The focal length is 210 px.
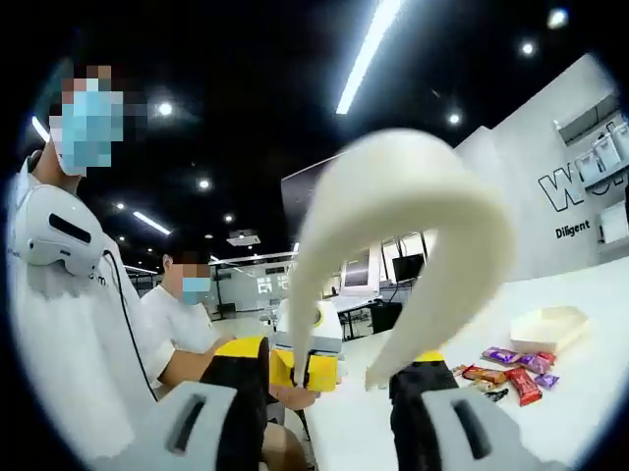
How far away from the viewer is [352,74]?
127.2 centimetres

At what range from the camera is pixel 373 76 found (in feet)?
5.252

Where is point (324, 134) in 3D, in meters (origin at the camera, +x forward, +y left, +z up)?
(2.474, 0.023, 1.505)

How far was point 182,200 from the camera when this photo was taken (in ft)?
10.436

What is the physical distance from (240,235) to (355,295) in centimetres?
489.7

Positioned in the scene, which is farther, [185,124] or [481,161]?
[481,161]

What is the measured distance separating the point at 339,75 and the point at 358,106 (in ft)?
1.752

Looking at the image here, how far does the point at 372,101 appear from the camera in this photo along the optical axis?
196.9 centimetres

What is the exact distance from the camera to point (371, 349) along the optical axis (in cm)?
53.0

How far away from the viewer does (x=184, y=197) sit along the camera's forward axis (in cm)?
311.8

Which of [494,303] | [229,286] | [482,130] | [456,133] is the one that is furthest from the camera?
[229,286]

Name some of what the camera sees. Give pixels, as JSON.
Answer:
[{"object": "cream hexagonal container", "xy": [549, 328]}, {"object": "packets", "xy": [511, 374]}]

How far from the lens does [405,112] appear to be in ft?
6.942

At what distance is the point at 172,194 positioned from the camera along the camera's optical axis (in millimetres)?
2937

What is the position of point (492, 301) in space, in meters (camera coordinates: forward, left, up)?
(0.630, -0.687, -0.225)

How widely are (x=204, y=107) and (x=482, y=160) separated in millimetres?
3633

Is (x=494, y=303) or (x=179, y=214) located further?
(x=179, y=214)

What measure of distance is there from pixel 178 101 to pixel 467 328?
9.544 feet
